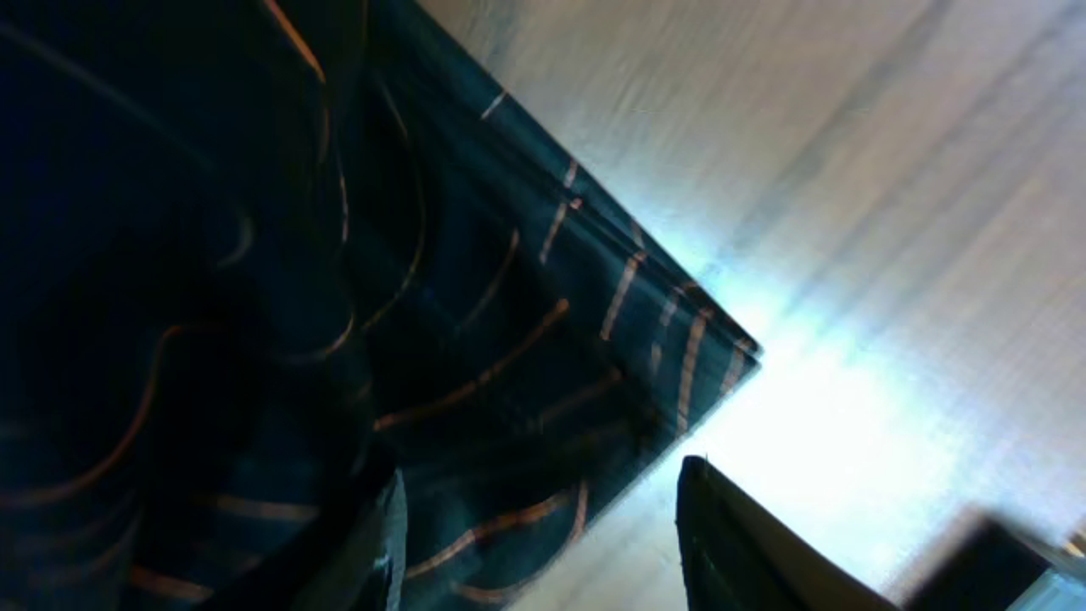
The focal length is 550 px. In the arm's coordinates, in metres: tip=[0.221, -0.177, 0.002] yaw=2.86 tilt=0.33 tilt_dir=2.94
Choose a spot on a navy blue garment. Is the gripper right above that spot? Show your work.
Navy blue garment: pixel (330, 277)
Going straight down, the gripper lands at: (514, 455)
Gap right in the picture: about -0.028 m
Gap up in the picture: about 0.041 m
Picture right, in the arm's axes = (cos(yaw), sin(yaw)) = (cos(2.86), sin(2.86)) = (-0.961, 0.278)
Picture up, in the arm's axes = (-sin(yaw), cos(yaw)) = (-0.278, -0.961)
Move = gap right * picture right + gap up * picture up = -0.028 * (-0.961, 0.278) + 0.041 * (-0.278, -0.961) = (0.016, -0.047) m
New position = tip + move = (0.221, -0.177) + (0.016, -0.047) = (0.237, -0.224) m
Length of the move = sqrt(0.016^2 + (-0.047)^2) = 0.050 m
Lined up (within 0.02 m)? 0.050 >= 0.02, so no
